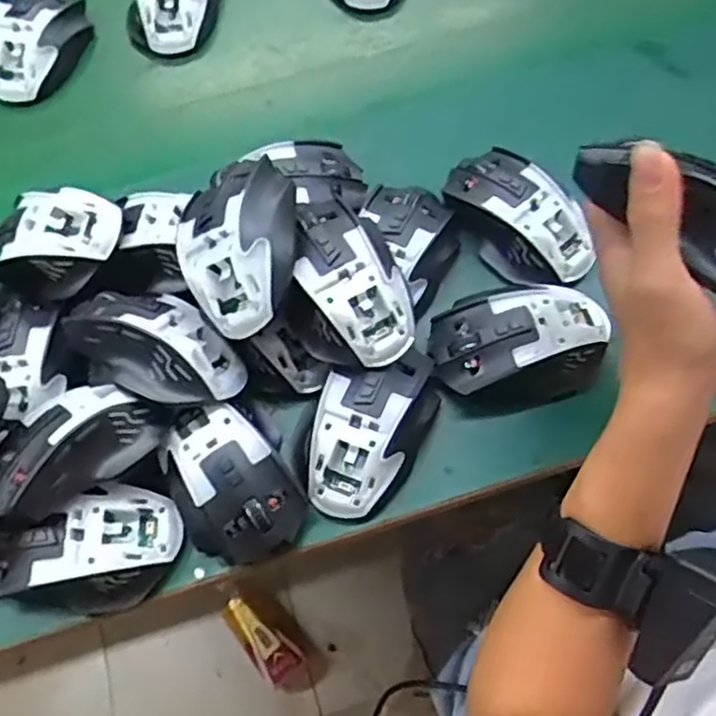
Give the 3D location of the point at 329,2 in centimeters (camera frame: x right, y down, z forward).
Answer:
(-2.6, -31.8, 63.3)

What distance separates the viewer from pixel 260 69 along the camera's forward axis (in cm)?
60.9

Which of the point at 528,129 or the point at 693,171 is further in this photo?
the point at 528,129

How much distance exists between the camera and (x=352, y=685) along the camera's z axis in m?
1.113

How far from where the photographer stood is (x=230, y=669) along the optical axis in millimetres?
1121

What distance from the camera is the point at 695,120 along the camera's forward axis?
2.239 feet

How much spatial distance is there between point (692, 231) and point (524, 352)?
0.133m

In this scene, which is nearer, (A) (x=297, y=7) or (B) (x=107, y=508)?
(B) (x=107, y=508)

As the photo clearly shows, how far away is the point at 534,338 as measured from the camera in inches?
17.28

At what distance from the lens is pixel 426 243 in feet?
1.563

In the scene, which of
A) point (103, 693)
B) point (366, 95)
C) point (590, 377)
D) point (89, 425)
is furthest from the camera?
point (103, 693)

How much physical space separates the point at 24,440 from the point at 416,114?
48.3cm

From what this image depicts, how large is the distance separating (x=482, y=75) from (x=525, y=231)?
244mm

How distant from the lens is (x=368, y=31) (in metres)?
0.621

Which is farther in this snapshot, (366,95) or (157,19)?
(366,95)

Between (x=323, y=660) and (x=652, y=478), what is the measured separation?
901 millimetres

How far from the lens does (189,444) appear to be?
42.4 centimetres

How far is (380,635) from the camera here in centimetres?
114.6

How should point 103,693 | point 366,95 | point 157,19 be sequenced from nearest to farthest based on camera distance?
point 157,19 → point 366,95 → point 103,693

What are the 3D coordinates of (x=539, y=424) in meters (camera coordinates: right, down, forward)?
(0.117, 0.043, 0.457)

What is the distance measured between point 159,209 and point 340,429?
0.635 ft

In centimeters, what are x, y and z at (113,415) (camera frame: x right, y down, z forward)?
(-14.0, 3.3, 40.7)

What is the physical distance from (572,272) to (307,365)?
0.195 m
